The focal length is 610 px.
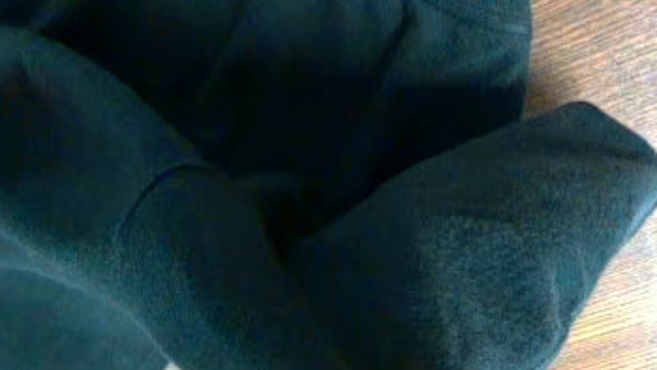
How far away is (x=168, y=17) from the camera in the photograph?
0.280 metres

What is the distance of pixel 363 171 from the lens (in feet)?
0.887

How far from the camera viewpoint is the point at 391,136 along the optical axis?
0.873 feet

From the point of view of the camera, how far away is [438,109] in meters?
0.259

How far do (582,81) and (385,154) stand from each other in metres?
0.086

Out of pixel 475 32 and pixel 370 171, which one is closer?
pixel 475 32

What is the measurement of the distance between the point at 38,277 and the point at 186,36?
0.564 ft

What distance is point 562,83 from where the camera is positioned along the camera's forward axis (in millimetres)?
244

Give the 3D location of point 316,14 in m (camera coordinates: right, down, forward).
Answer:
(-0.005, -0.071, 0.261)

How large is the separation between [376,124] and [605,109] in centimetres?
9.4

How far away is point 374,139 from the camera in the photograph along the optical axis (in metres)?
0.267

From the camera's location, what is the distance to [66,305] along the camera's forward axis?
35.7cm

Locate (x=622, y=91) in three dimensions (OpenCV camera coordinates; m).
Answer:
(0.117, -0.037, 0.238)

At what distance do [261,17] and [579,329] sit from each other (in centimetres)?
20.0

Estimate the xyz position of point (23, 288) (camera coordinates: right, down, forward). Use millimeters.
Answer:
(-176, 60, 361)

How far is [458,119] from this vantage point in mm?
258

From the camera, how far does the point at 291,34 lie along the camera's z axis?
26.7cm

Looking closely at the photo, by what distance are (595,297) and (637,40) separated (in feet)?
0.369

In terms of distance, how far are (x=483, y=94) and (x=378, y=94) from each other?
44mm
